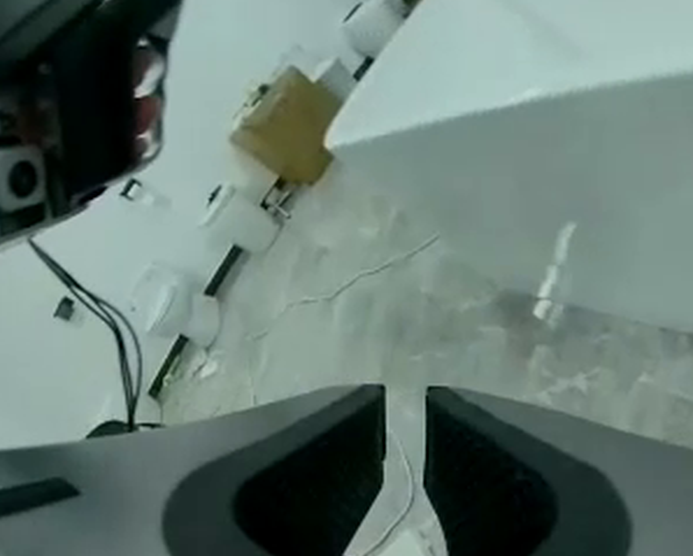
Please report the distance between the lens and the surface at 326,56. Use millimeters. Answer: About 3009 millimeters from the camera.
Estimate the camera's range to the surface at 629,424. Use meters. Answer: 0.496 meters or so.
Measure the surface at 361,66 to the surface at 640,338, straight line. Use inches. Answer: Roughly 138.5 inches in a straight line.
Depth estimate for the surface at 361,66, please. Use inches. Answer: Maybe 124.8 inches.
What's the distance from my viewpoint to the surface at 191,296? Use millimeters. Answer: About 2631 millimeters.
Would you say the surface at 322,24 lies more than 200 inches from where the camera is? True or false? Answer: false
